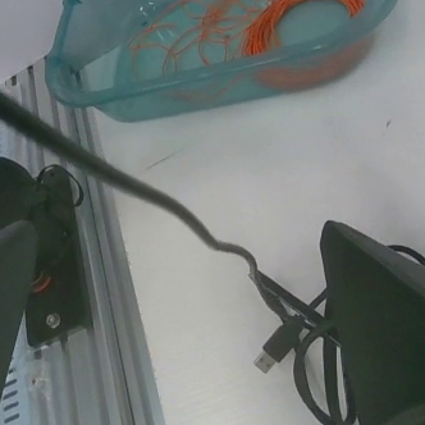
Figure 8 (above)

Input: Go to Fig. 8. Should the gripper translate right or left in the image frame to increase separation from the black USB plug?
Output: left
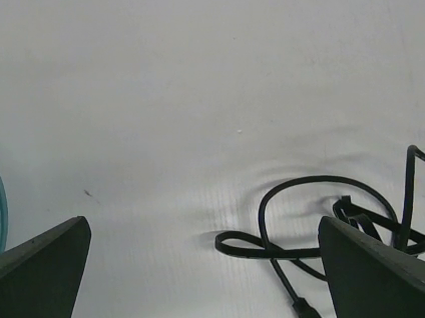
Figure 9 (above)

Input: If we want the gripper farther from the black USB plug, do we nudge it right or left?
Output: left
